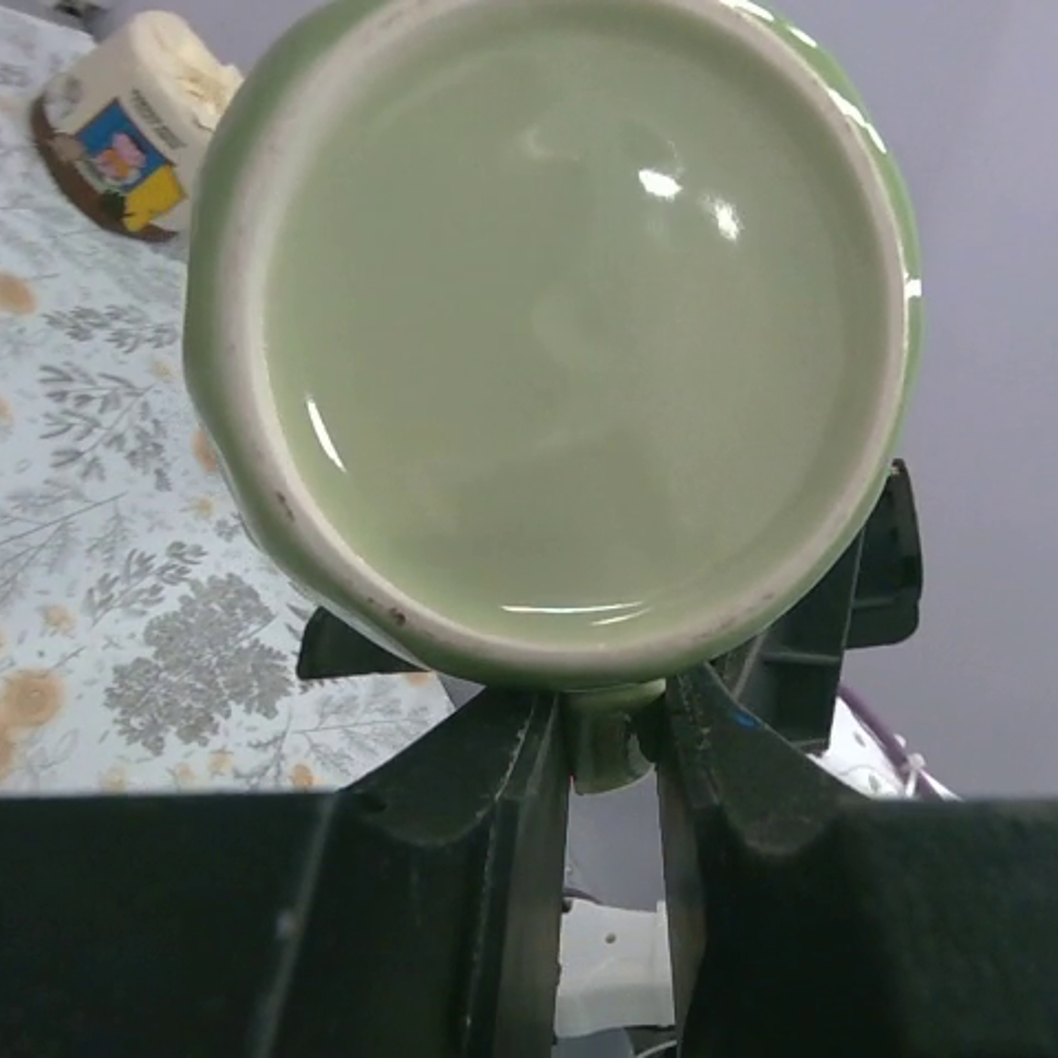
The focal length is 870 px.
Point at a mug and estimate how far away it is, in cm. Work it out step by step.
Pixel: (554, 318)
Opposite edges: (186, 346), (918, 346)
Apparent size = 918 - 186 = 732 px
Physical size ~ 7.1 cm
Distance from the camera = focal length * physical size / apparent size = 870 * 7.1 / 732 = 8.4 cm
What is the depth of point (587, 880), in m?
0.873
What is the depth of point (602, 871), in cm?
86.7
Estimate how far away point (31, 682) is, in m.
0.457
